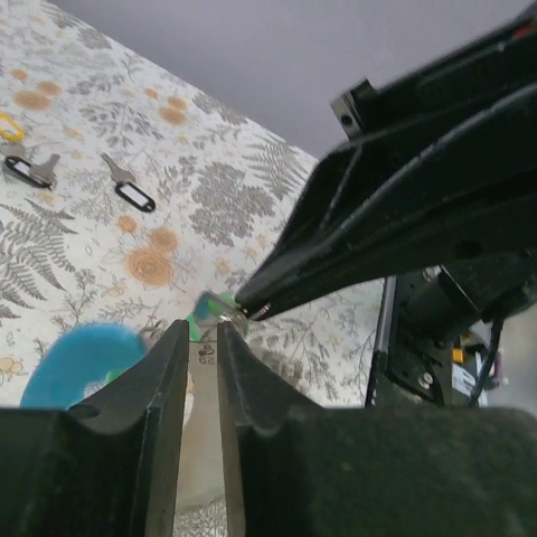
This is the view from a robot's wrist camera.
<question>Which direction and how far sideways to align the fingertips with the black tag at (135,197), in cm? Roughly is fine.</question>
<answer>left 7 centimetres</answer>
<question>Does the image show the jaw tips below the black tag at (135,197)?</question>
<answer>yes</answer>
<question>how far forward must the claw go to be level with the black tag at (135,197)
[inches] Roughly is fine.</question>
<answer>roughly 11 inches</answer>
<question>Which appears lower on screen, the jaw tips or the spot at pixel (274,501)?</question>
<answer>the spot at pixel (274,501)</answer>
